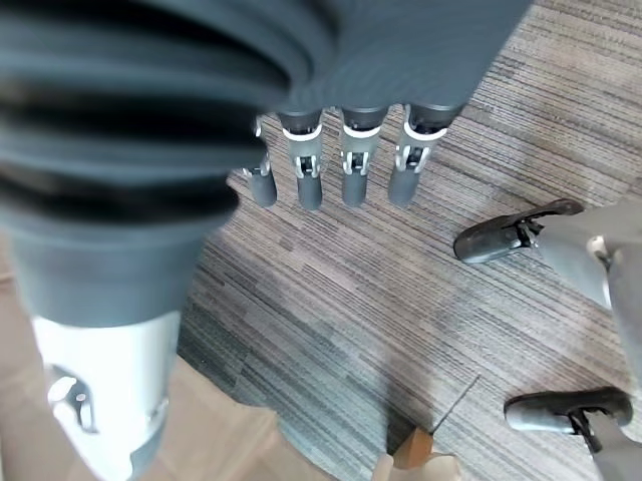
What is the direct line distance between the surface at column 84, row 410 and the surface at column 293, row 65?
A. 6.7 centimeters
B. 9.8 centimeters
C. 4.6 centimeters
D. 14.2 centimeters
Answer:
B.
How far is the surface at column 370, row 77 from where the picture was taken?
A. 25.6 centimeters
B. 7.9 centimeters
C. 4.4 centimeters
D. 14.3 centimeters
Answer:
B.
Distance of the surface at column 84, row 410 from the lens?
A. 2.9 centimeters
B. 5.8 centimeters
C. 4.1 centimeters
D. 8.2 centimeters
Answer:
D.
Please report the distance between the lens and the surface at column 577, row 255.
A. 60.7 centimeters
B. 19.6 centimeters
C. 41.7 centimeters
D. 28.6 centimeters
Answer:
D.
How far from the camera would you say the surface at column 504, row 35 is?
A. 4.1 centimeters
B. 7.3 centimeters
Answer:
B.
How far off is the surface at column 539, row 417 from whoever took this picture?
A. 28.5 centimeters
B. 55.7 centimeters
Answer:
B.
